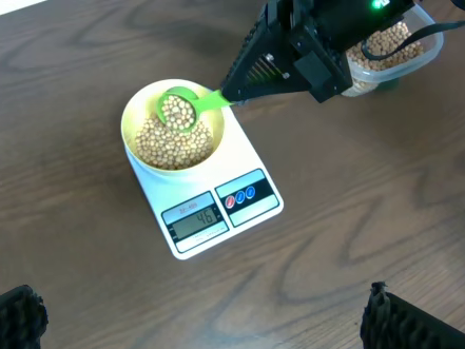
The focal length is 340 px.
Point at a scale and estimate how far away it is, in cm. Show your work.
Location: (210, 201)
Edges: (150, 205), (256, 152)
Size in the image = sqrt((256 - 150)**2 + (205 - 152)**2) = 119 px
True size ~ 15.1 cm
Depth = focal length * true size / size in the image = 340 * 15.1 / 119 = 43.1 cm
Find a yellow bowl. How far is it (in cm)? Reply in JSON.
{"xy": [139, 109], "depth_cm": 40.7}
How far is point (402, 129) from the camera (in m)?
0.498
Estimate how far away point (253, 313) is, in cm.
39.7
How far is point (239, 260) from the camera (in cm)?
41.8
